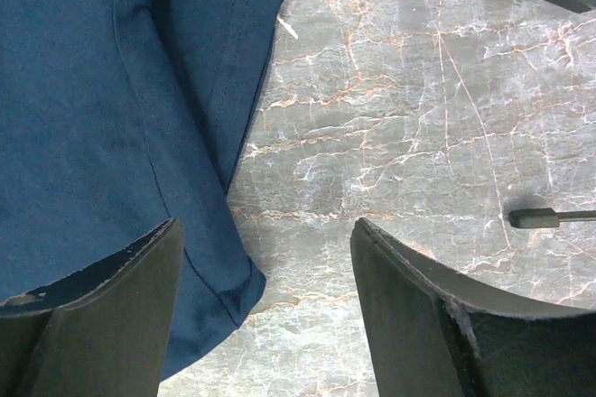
Determine whether the gripper is lined up with the sleeve hem @ (232, 99) to a tolerance of 4.3 cm. Return a boolean. -> True
In the direction the gripper is pointing, how far off is the sleeve hem @ (232, 99)? (Unit: cm) -> 7.3 cm
